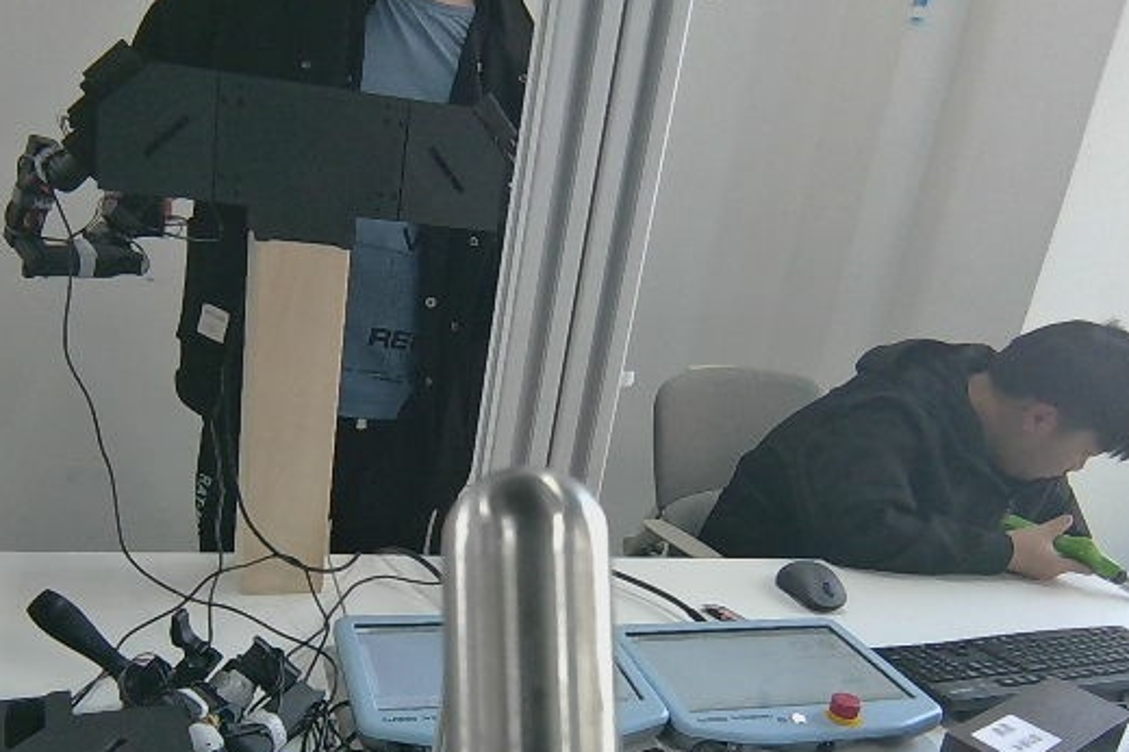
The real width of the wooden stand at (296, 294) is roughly 9.9 centimetres.
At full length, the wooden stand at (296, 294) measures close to 39.0 centimetres.
